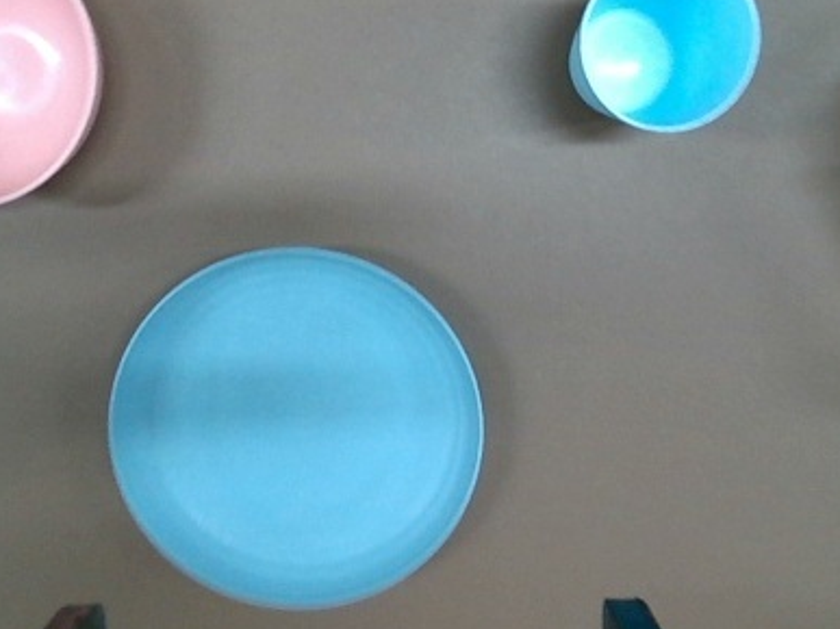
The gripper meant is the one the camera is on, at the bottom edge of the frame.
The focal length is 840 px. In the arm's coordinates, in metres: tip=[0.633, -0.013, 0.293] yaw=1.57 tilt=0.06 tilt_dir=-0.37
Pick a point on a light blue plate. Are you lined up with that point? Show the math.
Light blue plate: at (294, 428)
Spot straight below the gripper: (398, 324)
Gap right in the image ≈ -0.060 m
Gap up in the image ≈ -0.059 m
Image right, in the arm's axes = (cos(yaw), sin(yaw)) = (cos(1.57), sin(1.57)) = (0.001, 1.000)
Image up, in the arm's axes = (-sin(yaw), cos(yaw)) = (-1.000, 0.001)
Move = gap right * image right + gap up * image up = -0.060 * (0.001, 1.000) + (-0.059) * (-1.000, 0.001) = (0.059, -0.060) m
Goal = tip + move = (0.633, -0.013) + (0.059, -0.060) = (0.692, -0.073) m
Distance to move = sqrt(0.059^2 + (-0.060)^2) = 0.084 m
Lined up (within 0.02 m)? 0.084 >= 0.02, so no
